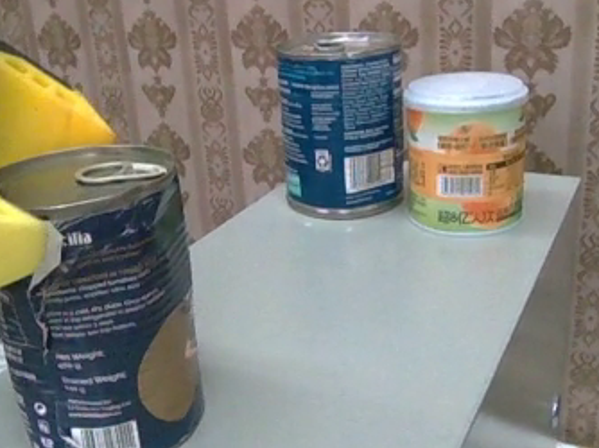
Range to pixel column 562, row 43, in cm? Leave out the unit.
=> 63.5
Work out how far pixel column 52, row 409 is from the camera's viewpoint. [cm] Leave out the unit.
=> 25.3
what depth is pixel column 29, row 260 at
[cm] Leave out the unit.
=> 20.3
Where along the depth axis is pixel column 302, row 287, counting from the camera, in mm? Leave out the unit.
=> 393
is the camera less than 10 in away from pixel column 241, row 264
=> No
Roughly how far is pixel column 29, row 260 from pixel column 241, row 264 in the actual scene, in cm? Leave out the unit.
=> 22.5
